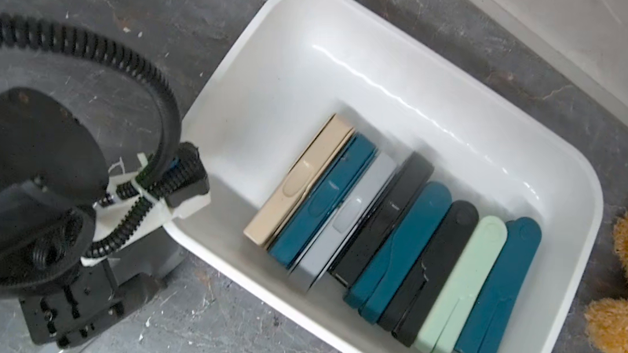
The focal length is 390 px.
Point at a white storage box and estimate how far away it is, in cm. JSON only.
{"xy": [317, 58], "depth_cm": 39.8}
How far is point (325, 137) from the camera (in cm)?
36.1
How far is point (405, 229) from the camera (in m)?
0.361
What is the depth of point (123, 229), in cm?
22.3
